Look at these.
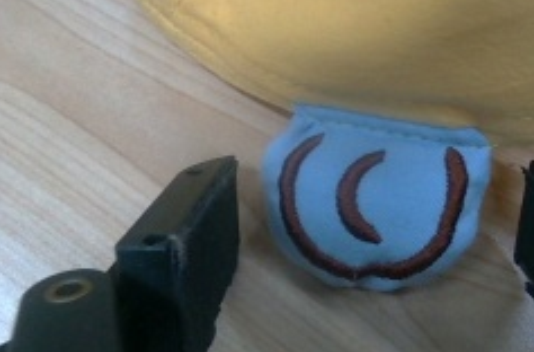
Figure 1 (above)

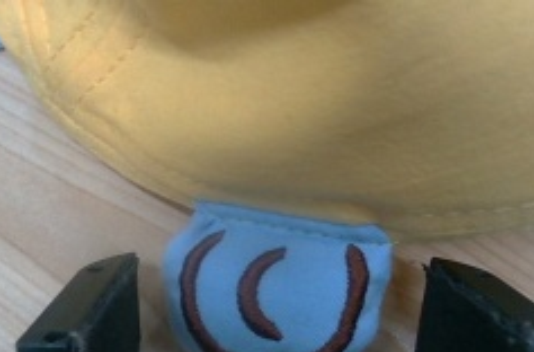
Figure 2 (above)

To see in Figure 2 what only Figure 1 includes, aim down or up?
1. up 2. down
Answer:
2.
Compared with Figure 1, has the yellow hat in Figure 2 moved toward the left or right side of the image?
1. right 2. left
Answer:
2.
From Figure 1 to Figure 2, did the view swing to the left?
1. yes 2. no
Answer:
2.
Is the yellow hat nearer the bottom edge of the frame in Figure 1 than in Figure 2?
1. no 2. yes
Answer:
1.
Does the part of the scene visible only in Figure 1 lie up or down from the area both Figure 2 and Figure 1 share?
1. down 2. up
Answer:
1.
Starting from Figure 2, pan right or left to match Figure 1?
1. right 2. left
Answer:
2.
